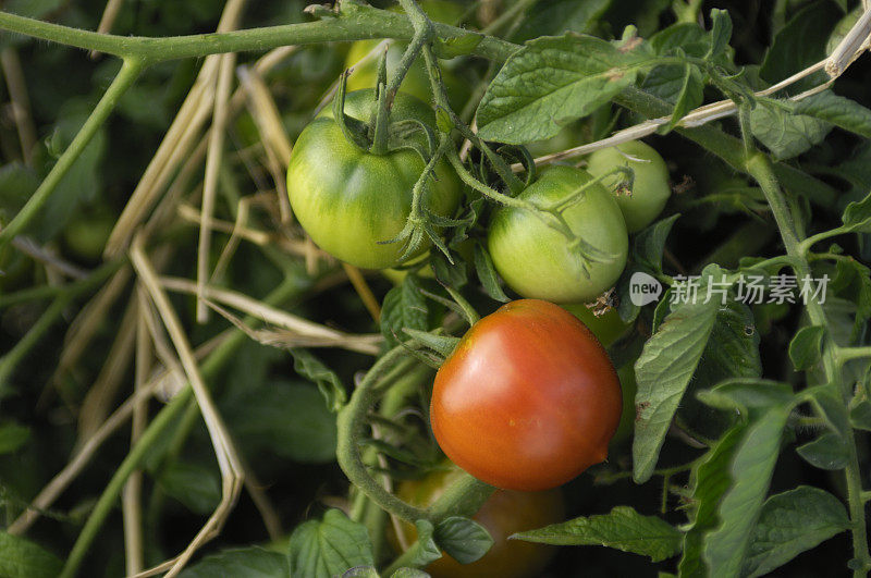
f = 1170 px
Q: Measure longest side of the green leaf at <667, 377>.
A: 6.9 cm
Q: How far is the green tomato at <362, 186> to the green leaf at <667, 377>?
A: 11.7 cm
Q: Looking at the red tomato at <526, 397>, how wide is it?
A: 6.0 cm
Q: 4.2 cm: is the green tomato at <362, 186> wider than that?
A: Yes
